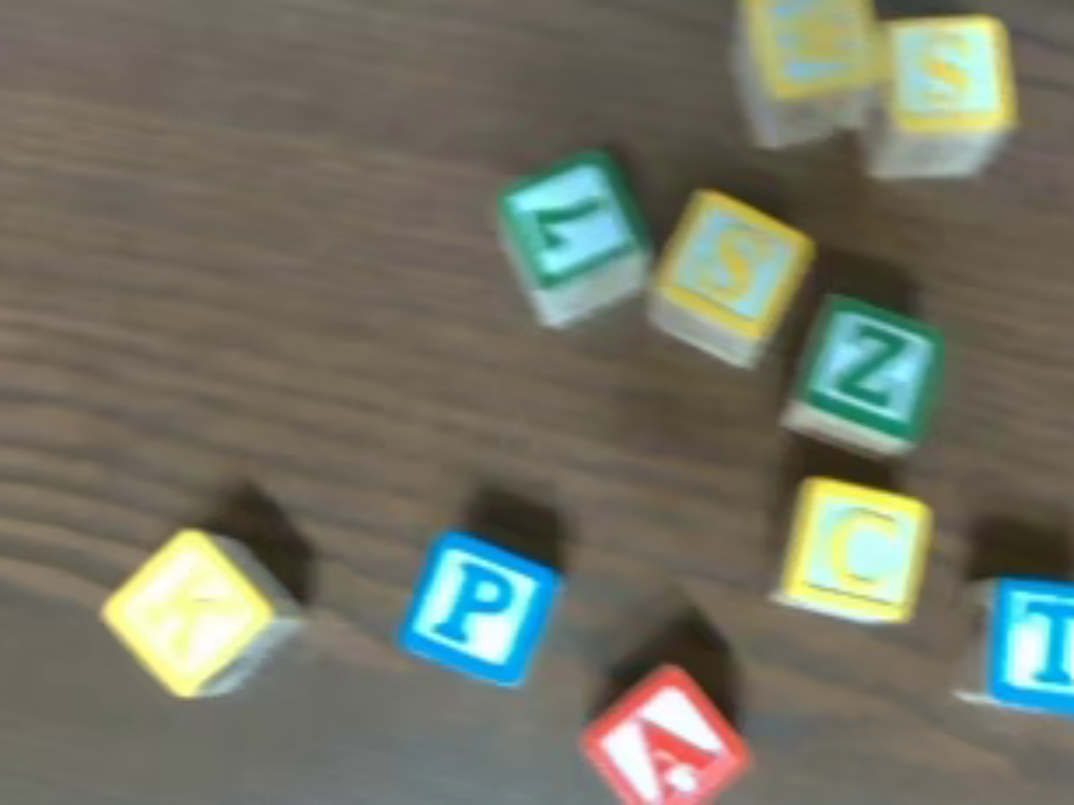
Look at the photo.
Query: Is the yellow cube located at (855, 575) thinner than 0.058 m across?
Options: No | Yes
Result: Yes
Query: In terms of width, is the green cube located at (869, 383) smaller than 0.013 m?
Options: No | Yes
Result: No
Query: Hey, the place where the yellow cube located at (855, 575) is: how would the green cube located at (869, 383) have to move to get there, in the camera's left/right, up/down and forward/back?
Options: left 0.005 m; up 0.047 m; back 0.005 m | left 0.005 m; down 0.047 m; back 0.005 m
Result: left 0.005 m; down 0.047 m; back 0.005 m
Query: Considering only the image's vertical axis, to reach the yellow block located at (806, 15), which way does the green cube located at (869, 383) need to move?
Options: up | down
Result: up
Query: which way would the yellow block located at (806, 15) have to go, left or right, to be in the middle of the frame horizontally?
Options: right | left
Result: left
